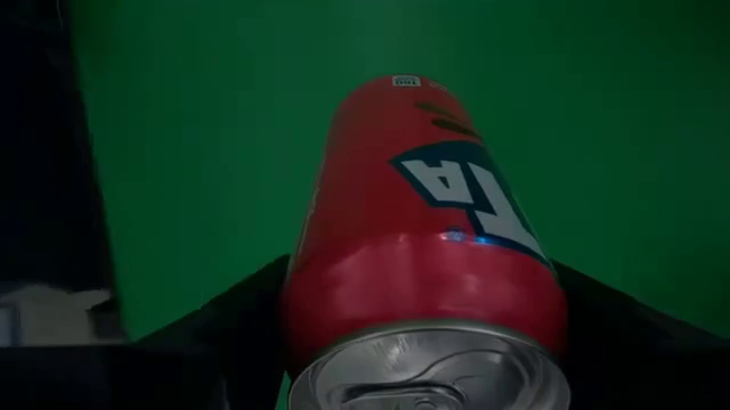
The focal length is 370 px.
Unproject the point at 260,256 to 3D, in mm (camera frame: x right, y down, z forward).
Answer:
(-80, 38, 278)

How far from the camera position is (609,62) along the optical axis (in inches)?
8.73

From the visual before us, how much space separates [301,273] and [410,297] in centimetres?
2.3

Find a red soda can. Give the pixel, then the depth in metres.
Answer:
[422,228], 0.071 metres

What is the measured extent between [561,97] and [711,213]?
0.381ft

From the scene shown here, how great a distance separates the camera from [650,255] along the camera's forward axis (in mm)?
235

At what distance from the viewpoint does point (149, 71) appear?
0.882 ft

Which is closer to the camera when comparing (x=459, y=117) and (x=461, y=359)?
(x=461, y=359)

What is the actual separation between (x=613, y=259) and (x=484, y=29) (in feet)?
0.556

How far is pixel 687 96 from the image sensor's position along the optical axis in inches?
8.60

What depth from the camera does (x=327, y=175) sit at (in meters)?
0.102

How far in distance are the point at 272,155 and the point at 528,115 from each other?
0.174 metres

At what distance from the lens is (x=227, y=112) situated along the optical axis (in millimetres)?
264

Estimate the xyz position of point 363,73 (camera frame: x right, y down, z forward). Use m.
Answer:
(-0.003, -0.088, 0.245)

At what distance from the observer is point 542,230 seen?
244mm

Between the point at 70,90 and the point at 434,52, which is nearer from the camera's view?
the point at 434,52

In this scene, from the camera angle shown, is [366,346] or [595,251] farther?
[595,251]

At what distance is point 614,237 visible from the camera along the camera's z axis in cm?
23.7
